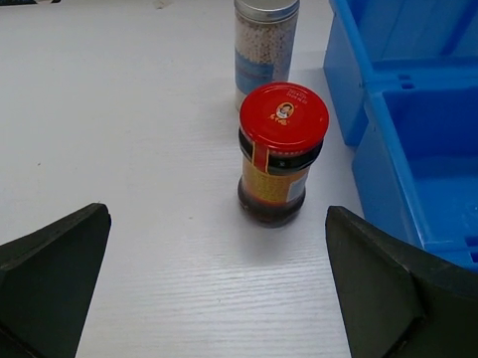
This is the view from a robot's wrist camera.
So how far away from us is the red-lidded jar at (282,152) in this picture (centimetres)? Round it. About 28 cm
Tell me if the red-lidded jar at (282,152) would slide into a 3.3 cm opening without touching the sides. No
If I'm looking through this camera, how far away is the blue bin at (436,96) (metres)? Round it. About 0.34 m
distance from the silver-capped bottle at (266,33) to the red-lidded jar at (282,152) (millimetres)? About 133 mm
